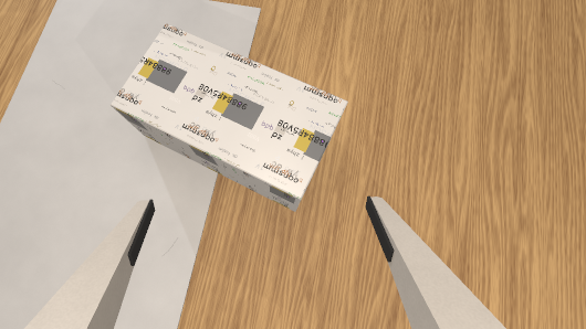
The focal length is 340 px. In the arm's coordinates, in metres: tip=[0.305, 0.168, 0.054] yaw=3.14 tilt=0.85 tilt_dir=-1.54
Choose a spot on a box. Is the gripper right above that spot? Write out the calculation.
Box: pixel (230, 114)
Going straight down, the gripper lands at: (268, 228)
Offset right in the image ≈ -0.024 m
Offset up in the image ≈ 0.077 m
Image right, in the arm's axes = (cos(yaw), sin(yaw)) = (cos(3.14), sin(3.14)) = (-1.000, 0.002)
Image up, in the arm's axes = (-sin(yaw), cos(yaw)) = (-0.002, -1.000)
Move = offset right · image right + offset up · image up = -0.024 · (-1.000, 0.002) + 0.077 · (-0.002, -1.000) = (0.024, -0.077) m
Target = tip + move = (0.305, 0.168) + (0.024, -0.077) = (0.329, 0.091) m
Length of the move = √(0.024² + (-0.077)²) = 0.081 m
Lined up (within 0.02 m)? 0.081 ≥ 0.02, so no
